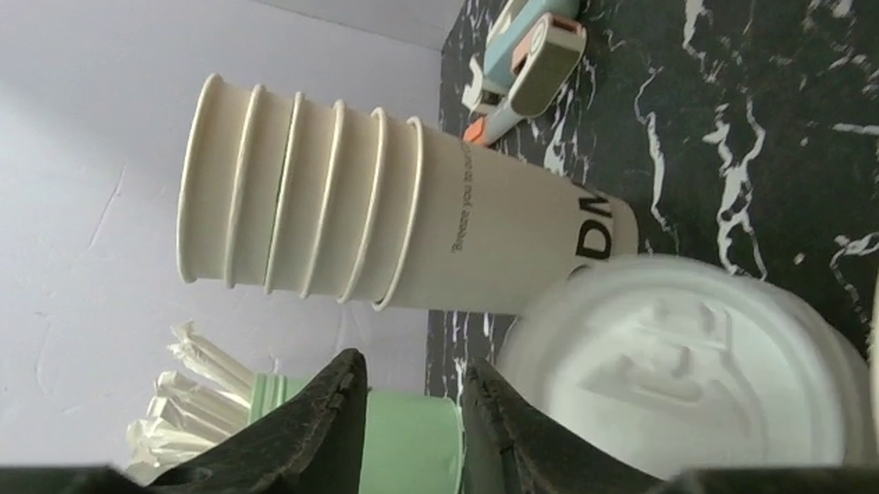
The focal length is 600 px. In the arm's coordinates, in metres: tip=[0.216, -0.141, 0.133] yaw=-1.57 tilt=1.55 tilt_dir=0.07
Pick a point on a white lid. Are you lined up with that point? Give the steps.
White lid: pixel (661, 354)
Where the gripper would land, going straight down: (710, 415)
Gap right in the picture ~ 0.001 m
Gap up in the picture ~ 0.018 m
Picture right, in the arm's axes = (cos(yaw), sin(yaw)) = (cos(-1.57), sin(-1.57)) = (0.001, -1.000)
Picture up, in the arm's axes = (-sin(yaw), cos(yaw)) = (1.000, 0.001)
Move = gap right * picture right + gap up * picture up = 0.001 * (0.001, -1.000) + 0.018 * (1.000, 0.001) = (0.018, -0.001) m
New position = tip + move = (0.216, -0.141) + (0.018, -0.001) = (0.234, -0.142) m
Distance to move = sqrt(0.018**2 + (-0.001)**2) = 0.018 m
Lined up (within 0.02 m)? 0.018 < 0.02, so yes
